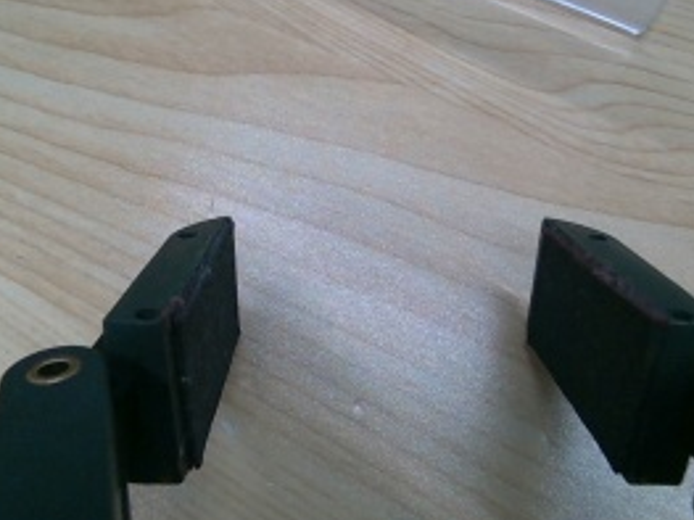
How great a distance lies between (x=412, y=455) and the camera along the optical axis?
0.108m

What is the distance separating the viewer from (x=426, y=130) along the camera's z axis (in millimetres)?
142

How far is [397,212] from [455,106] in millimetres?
35

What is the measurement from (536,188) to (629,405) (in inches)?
2.78

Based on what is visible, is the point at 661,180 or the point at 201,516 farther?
the point at 661,180

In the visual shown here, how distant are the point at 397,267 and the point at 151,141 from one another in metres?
0.068

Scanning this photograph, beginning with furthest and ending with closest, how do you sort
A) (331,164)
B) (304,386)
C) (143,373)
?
(331,164) > (304,386) > (143,373)

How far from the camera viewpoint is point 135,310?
6.8 centimetres

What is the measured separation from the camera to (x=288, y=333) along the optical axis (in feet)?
0.386

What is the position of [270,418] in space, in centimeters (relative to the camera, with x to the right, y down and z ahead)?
(-1.5, 3.0, 11.0)

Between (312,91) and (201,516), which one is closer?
(201,516)

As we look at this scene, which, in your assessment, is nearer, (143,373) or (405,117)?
(143,373)

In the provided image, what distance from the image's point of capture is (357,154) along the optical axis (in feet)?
0.453

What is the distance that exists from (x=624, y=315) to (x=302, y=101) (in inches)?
3.82

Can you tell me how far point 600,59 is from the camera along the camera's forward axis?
0.154m

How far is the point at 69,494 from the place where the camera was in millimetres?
47

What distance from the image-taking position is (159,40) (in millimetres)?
154

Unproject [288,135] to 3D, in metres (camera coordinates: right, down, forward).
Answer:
(-0.014, -0.031, 0.140)

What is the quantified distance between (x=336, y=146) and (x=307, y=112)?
0.043ft

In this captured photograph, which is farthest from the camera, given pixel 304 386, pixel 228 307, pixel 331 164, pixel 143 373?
pixel 331 164

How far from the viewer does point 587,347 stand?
0.084m

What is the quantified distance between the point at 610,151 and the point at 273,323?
92 millimetres

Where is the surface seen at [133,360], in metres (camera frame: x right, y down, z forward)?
(-0.025, 0.012, 0.067)
